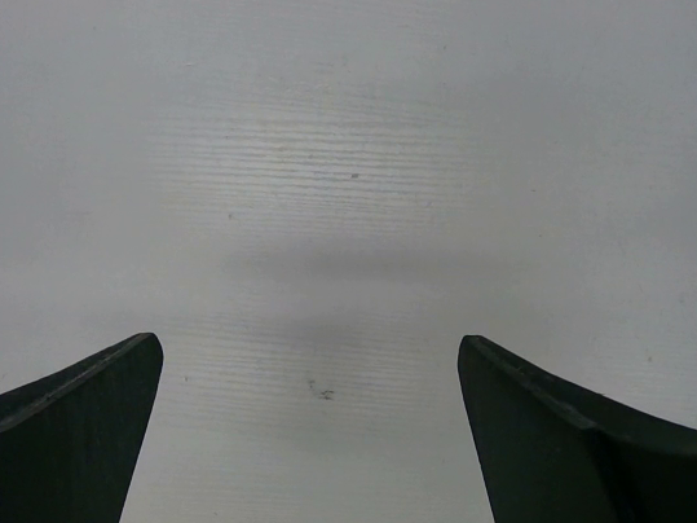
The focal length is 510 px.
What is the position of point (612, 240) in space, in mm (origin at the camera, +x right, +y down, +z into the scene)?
(151, -12, 295)

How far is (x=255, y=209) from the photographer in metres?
0.288

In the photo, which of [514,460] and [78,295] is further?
[78,295]

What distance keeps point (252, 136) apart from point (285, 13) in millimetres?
69

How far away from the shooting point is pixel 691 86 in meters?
0.290

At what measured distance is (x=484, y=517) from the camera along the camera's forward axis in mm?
306

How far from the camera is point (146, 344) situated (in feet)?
0.443

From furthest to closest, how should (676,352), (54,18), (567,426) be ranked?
(676,352) > (54,18) > (567,426)

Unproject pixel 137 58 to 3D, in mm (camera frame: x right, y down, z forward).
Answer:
(-117, -112, 280)

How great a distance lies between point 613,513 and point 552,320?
243mm

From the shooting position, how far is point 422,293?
0.295m

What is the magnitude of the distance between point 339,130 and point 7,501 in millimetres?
244

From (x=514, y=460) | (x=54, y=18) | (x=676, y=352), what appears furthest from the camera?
(x=676, y=352)

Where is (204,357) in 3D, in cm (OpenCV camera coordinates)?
(-8.5, 5.7, 29.3)

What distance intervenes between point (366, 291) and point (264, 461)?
0.396 ft

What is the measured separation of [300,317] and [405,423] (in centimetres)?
9.0

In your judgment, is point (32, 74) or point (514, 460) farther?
point (32, 74)

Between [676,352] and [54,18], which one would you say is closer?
[54,18]

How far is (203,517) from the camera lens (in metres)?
0.301

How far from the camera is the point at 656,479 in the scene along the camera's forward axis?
6.1 centimetres

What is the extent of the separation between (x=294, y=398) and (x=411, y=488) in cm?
9.2

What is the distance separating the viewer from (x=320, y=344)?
29.5cm

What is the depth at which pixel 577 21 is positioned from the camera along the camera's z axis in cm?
28.6
